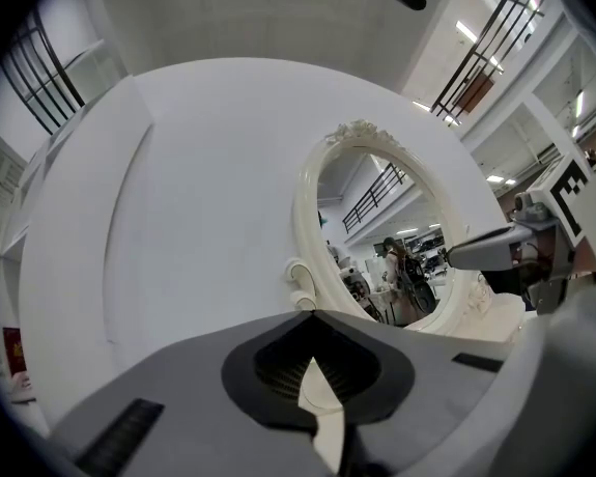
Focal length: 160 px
Prompt: Find the distance between the curved white wall at pixel <187, 204> and the camera.
1: 37.1 centimeters
2: 79.7 centimeters
Response: 1: 37.1 centimeters

Prompt: distance from camera to pixel <249, 308>?
1: 14.4 centimeters
2: 31.1 centimeters
Response: 2: 31.1 centimeters

Prompt: Estimate how far from the lens pixel <248, 130> is.
1: 47.2 centimeters
2: 24.9 centimeters
Response: 1: 47.2 centimeters

Prompt: Distance from camera to pixel <324, 263>: does it exceed 10 centimeters?
1: Yes
2: No
Response: 1: Yes

Prompt: What distance is pixel <280, 311> from the camera at?
1: 109.6 centimeters
2: 58.4 centimeters
3: 31.1 centimeters
Response: 3: 31.1 centimeters

Prompt: What's the camera depth reading for pixel <189, 114>?
1: 27.1 centimeters
2: 49.9 centimeters
Response: 2: 49.9 centimeters

Prompt: Give the depth of pixel <394, 108> relative to the camera.
1: 46.1 centimeters
2: 65.1 centimeters
3: 23.2 centimeters
4: 32.7 centimeters
Response: 2: 65.1 centimeters

Prompt: Give the depth of pixel <263, 286> relative to the camera.
1: 19.9 centimeters
2: 32.5 centimeters
Response: 2: 32.5 centimeters

